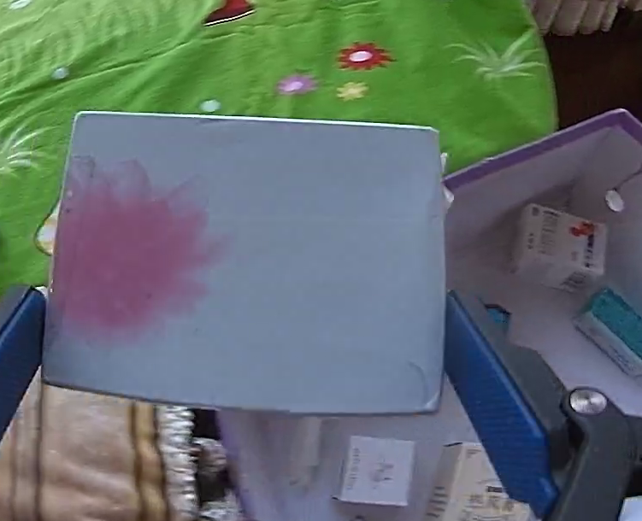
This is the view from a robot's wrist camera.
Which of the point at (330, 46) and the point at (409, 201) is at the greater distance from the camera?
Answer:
The point at (330, 46)
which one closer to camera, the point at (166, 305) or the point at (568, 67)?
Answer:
The point at (166, 305)
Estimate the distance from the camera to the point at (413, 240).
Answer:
111 millimeters
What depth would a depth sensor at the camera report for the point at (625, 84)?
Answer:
1092 millimeters
